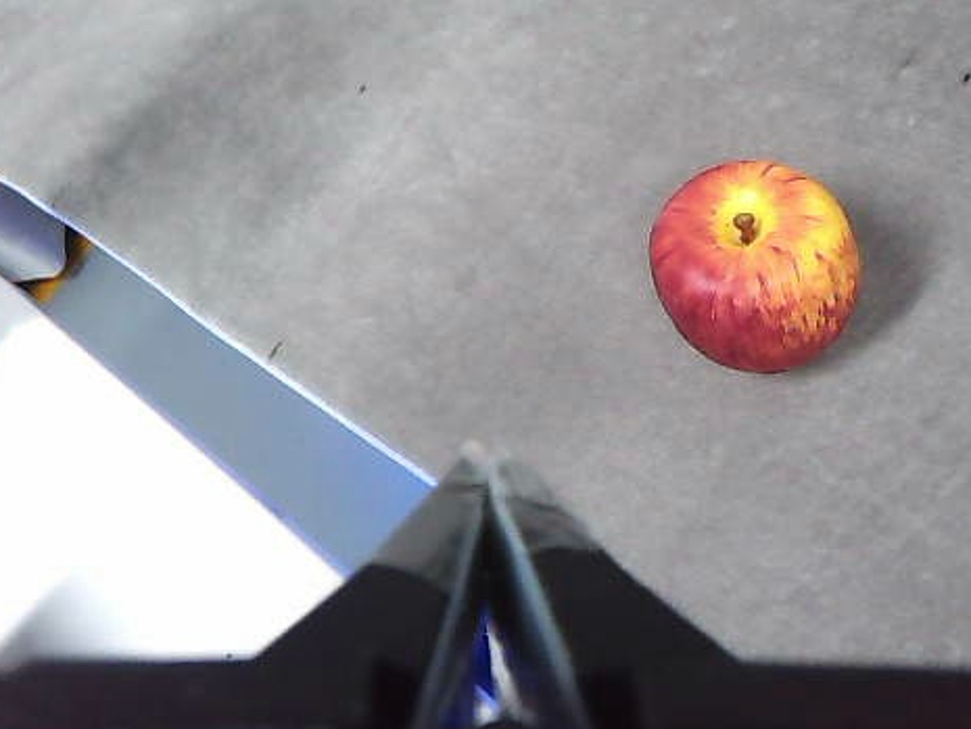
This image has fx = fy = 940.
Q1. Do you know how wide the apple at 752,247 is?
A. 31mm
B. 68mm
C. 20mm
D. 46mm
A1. B

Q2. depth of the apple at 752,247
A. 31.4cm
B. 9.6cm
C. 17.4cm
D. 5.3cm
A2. A

